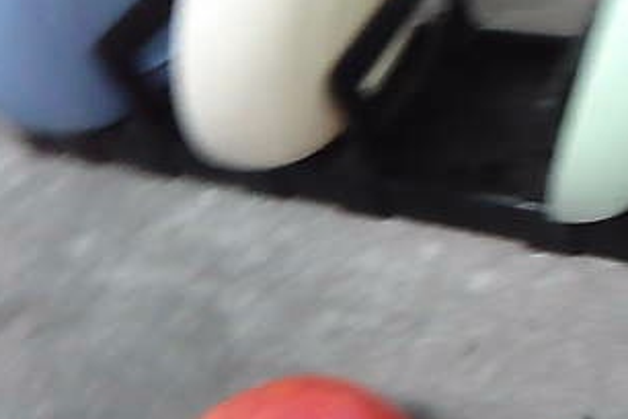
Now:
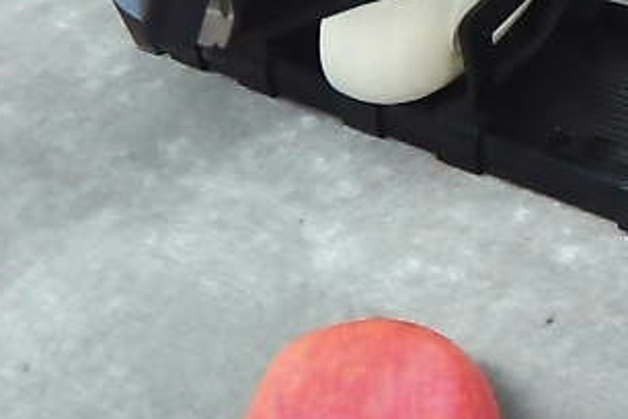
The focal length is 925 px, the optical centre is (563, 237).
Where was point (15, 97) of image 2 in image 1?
out of view
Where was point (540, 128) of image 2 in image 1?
[438, 162]
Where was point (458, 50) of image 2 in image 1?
[332, 103]
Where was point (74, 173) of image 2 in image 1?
out of view
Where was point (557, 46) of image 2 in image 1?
[443, 79]
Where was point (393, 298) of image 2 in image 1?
[315, 355]
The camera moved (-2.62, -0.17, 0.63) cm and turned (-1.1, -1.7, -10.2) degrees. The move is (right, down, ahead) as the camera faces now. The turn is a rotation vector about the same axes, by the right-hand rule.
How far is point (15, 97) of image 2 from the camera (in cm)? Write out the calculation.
In image 1: out of view, so can't triangulate
Depth ≈ 47.7 cm
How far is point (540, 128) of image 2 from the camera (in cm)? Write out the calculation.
In image 1: (438, 162)
Lens distortion: small
With the camera's turn undone = (438, 162) rotated by (1.1, 1.7, 10.2) degrees = (482, 126)
Parallax in x = 482 − 540 = -58 px
Pixels from centre = 482 − 563 = -81 px
Depth = (focal length × move right − pixels from centre × move ahead) / parallax = (925 × (-2.62) − (-81) × 0.63) / (-58) = (-2423.5 − (-51.03)) / (-58) = -2372.47 / (-58) = 40.9 cm
